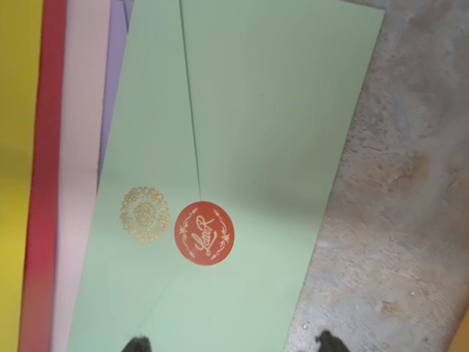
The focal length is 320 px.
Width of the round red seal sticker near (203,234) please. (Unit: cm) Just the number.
3.1
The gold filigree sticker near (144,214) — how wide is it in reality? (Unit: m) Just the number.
0.027
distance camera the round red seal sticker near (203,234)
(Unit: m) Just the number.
0.165
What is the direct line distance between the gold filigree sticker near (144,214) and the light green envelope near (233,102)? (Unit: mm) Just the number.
71
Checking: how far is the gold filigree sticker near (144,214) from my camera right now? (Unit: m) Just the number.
0.169
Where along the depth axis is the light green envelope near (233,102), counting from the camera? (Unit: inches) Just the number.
6.1
